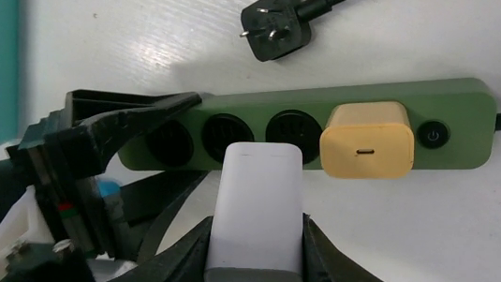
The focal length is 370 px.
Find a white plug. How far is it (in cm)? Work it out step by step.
Location: (252, 275)
Edges: (210, 237), (302, 237)
Size in the image = 302 − 210 = 92 px
Actual size ≈ 3.0 cm
Distance from the camera = focal length × actual size ÷ size in the image = 370 × 3.0 ÷ 92 = 12.1 cm
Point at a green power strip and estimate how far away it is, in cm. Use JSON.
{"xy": [461, 104], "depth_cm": 19.7}
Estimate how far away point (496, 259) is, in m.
0.257
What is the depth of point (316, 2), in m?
0.211
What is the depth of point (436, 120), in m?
0.202
